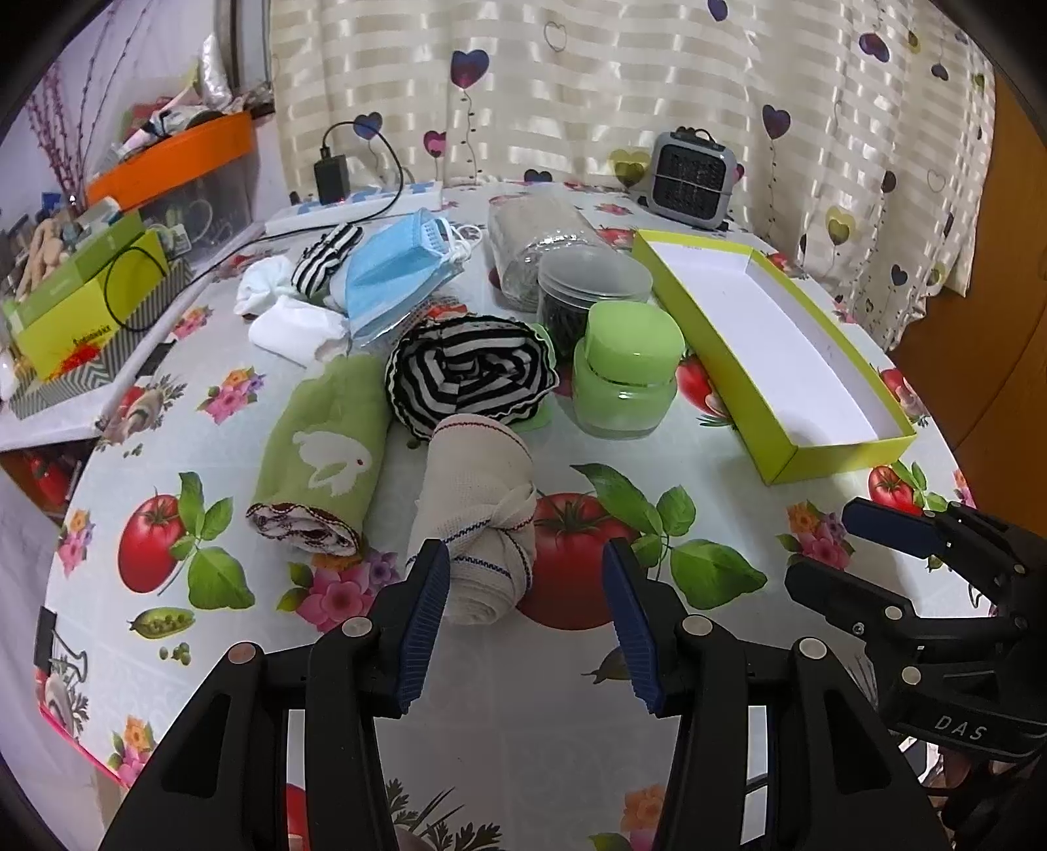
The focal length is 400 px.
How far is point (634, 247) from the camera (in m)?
0.347
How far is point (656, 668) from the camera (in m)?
0.066
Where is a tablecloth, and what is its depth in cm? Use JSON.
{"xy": [655, 753], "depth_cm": 11.6}
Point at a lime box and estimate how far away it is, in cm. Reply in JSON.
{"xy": [779, 452], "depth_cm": 18.4}
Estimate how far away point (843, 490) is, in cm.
19.7
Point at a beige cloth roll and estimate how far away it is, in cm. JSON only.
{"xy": [475, 518], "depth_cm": 13.3}
